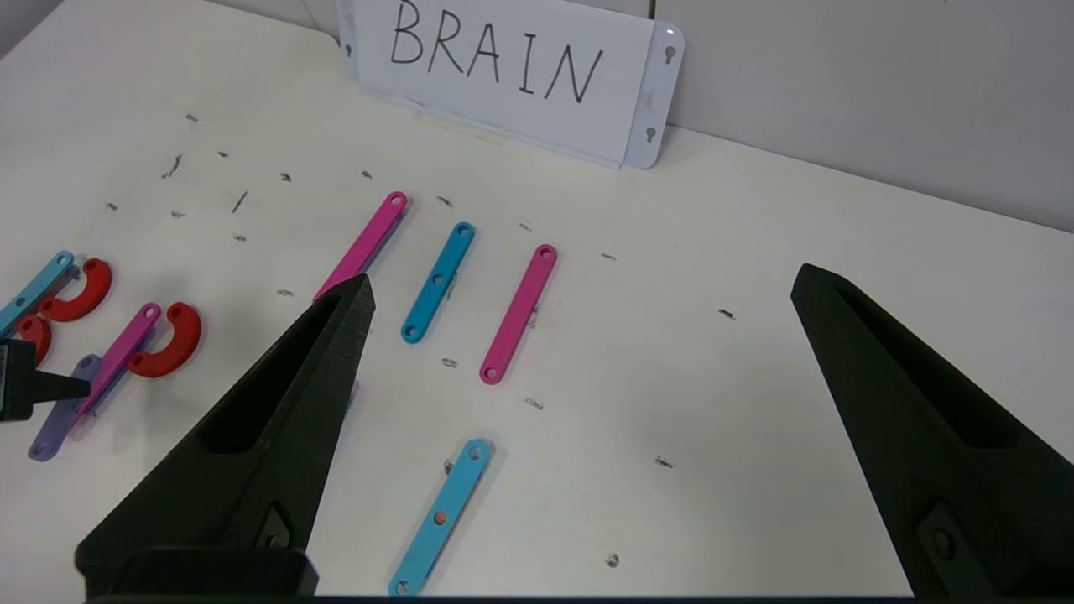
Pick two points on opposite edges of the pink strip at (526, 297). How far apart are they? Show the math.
Physical span ~ 12.9 cm
Endpoints: (487, 383), (550, 245)
Span in pixels = sqrt((550 - 487)**2 + (383 - 245)**2) = 152 px
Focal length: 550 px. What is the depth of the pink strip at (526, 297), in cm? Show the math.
Distance = focal length * physical span / span in pixels = 550 * 12.9 / 152 = 46.7 cm
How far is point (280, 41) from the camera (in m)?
0.629
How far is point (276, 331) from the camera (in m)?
0.471
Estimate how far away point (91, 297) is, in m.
0.498
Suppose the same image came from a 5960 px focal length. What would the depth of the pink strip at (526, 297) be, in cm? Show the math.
Distance = focal length * physical span / span in pixels = 5960 * 12.9 / 152 = 505.8 cm
